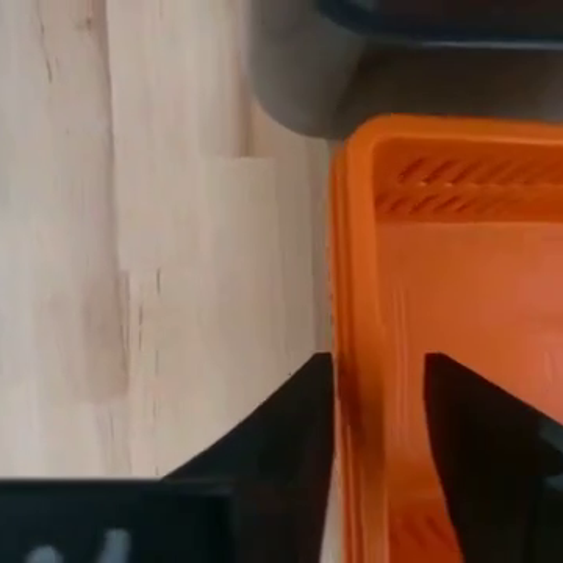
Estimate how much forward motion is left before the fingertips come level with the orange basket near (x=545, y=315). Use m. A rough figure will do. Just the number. 0.08
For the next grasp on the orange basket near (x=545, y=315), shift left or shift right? right
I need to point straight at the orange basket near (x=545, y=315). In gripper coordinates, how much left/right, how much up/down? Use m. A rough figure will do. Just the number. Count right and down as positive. (0.07, 0.02)
